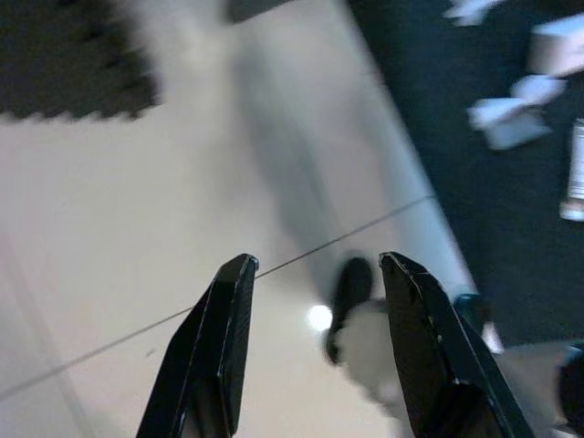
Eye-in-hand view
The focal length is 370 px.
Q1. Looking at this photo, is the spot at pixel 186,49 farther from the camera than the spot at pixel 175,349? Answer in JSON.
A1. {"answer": true}

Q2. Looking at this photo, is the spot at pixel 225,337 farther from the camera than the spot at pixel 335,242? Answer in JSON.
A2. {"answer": false}

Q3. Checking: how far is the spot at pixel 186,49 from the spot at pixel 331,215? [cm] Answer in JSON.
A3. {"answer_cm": 42.9}

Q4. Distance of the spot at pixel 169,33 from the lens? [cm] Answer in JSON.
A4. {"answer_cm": 71.4}

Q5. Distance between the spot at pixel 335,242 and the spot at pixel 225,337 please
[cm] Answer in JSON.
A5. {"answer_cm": 58.9}

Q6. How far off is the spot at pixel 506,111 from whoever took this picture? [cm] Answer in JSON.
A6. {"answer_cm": 62.8}

